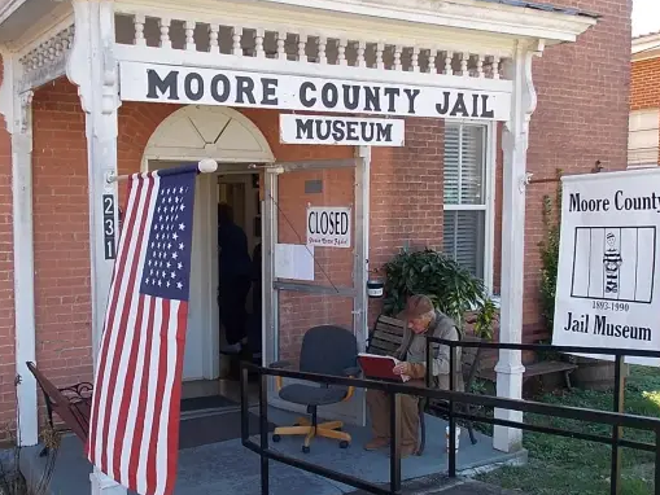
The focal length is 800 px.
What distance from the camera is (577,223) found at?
562 cm

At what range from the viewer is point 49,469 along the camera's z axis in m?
5.33

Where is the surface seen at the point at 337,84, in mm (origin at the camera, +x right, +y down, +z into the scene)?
(45, -1059, 5273)

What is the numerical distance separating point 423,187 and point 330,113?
240 centimetres

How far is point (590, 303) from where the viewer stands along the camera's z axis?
18.0ft

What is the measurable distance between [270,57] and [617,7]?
238 inches

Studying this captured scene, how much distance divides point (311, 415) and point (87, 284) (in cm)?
209

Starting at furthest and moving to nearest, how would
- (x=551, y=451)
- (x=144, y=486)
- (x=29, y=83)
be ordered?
(x=551, y=451) > (x=29, y=83) > (x=144, y=486)

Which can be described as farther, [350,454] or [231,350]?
[231,350]

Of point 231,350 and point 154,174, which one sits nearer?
point 154,174

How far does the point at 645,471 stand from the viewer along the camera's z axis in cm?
611

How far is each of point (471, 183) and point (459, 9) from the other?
3.68 meters

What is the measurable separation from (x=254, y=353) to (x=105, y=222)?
3.70m

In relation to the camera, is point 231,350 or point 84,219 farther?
point 231,350

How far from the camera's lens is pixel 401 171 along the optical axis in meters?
8.19

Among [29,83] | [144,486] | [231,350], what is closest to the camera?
[144,486]

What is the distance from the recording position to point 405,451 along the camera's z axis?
6.01 m

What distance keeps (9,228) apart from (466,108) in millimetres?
3515

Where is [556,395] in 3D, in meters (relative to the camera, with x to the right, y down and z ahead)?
(2.49, 1.64, 8.93)

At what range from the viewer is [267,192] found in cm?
742

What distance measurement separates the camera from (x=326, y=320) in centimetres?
790

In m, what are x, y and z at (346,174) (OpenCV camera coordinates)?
(0.15, -0.70, 7.74)

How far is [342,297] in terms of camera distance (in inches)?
311
